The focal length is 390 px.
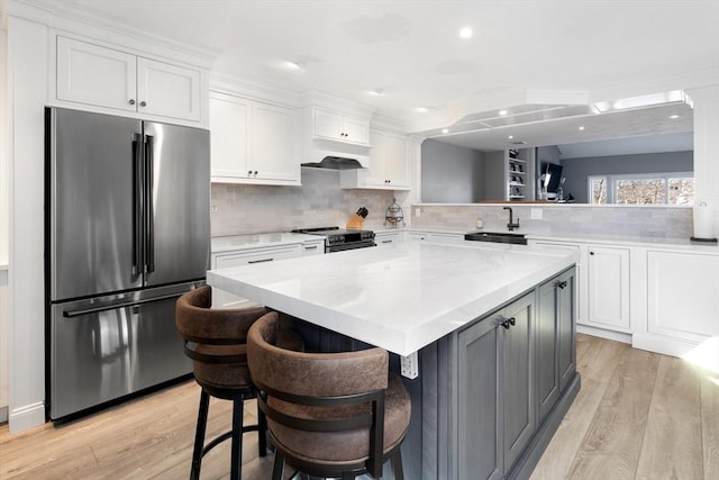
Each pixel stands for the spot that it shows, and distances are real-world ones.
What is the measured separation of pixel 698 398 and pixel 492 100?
124 inches

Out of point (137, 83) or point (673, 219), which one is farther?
point (673, 219)

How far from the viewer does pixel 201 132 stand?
2.86m

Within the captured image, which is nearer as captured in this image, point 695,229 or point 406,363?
point 406,363

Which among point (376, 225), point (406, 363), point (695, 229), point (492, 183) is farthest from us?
point (492, 183)

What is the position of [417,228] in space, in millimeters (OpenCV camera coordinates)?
(810, -157, 5410)

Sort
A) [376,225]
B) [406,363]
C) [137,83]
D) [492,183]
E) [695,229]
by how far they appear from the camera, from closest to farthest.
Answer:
[406,363] → [137,83] → [695,229] → [376,225] → [492,183]

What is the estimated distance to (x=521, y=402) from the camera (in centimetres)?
174

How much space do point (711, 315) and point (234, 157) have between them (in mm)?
4174

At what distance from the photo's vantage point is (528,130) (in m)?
5.47

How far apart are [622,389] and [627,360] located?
640 millimetres

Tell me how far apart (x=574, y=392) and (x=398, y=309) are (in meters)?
1.99

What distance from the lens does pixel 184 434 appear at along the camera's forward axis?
2.16 metres

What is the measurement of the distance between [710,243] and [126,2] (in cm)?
459

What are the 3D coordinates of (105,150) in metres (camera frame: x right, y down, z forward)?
(-1.56, -0.55, 2.37)

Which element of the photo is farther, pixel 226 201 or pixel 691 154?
pixel 691 154

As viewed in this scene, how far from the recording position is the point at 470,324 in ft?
4.34

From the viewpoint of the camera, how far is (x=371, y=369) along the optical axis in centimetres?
99

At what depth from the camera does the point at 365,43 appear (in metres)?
2.85

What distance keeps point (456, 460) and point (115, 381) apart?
7.29 feet

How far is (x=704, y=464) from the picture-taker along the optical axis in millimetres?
1868

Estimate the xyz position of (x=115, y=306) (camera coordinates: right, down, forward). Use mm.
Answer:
(-1538, 417, 2434)

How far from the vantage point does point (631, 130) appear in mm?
5559
